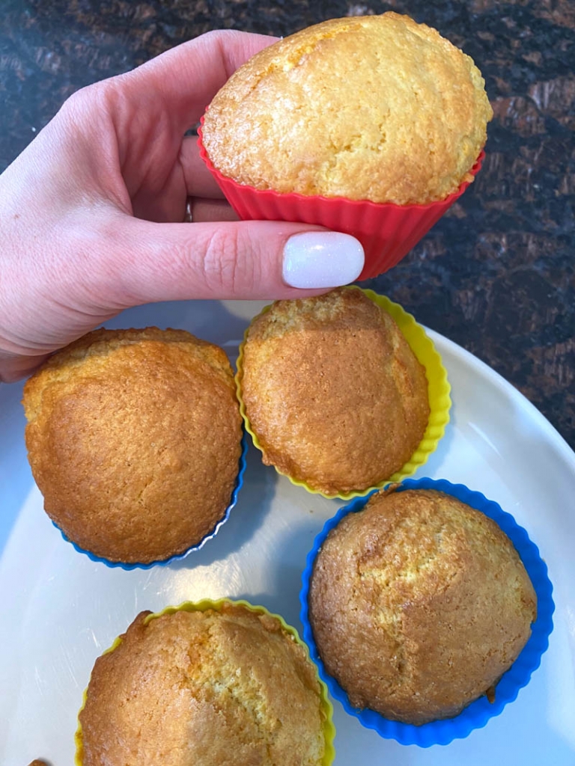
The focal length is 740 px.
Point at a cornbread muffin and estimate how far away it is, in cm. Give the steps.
Position in the image: (352, 114)
Opposite edges: (204, 123), (490, 106)
Size in the image = sqrt((490 - 204)^2 + (123 - 106)^2) = 287 px
Actual size: about 6.7 cm
Distance = focal length * actual size / size in the image = 740 * 6.7 / 287 = 17.3 cm
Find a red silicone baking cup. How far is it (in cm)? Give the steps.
Position in the image: (343, 216)
Opposite edges: (221, 188), (427, 230)
Size in the image = sqrt((427 - 221)^2 + (230 - 188)^2) = 210 px
Actual size: about 5.2 cm
Distance = focal length * actual size / size in the image = 740 * 5.2 / 210 = 18.3 cm
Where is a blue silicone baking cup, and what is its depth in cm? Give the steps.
Position in the image: (504, 682)
Opposite edges: (410, 742), (490, 501)
Size in the image = sqrt((490 - 410)^2 + (742 - 501)^2) = 254 px
Actual size: about 7.3 cm
Distance = focal length * actual size / size in the image = 740 * 7.3 / 254 = 21.3 cm
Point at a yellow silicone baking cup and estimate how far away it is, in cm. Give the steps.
Position in the image: (433, 390)
Opposite edges: (251, 434), (445, 376)
Size in the image = sqrt((445 - 251)^2 + (434 - 376)^2) = 202 px
Actual size: about 6.6 cm
Distance = focal length * actual size / size in the image = 740 * 6.6 / 202 = 24.2 cm
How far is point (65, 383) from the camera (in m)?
0.221
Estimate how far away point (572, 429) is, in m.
0.271
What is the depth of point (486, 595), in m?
0.199
